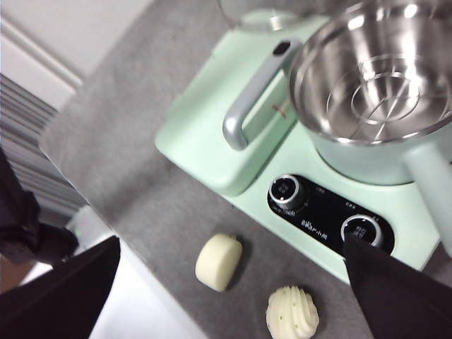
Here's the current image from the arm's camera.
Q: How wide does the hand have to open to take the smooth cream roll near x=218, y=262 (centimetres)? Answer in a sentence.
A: The breadth of the smooth cream roll near x=218, y=262 is about 5 centimetres.
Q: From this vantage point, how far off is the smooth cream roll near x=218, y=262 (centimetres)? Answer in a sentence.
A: The smooth cream roll near x=218, y=262 sits 37 centimetres from the camera.
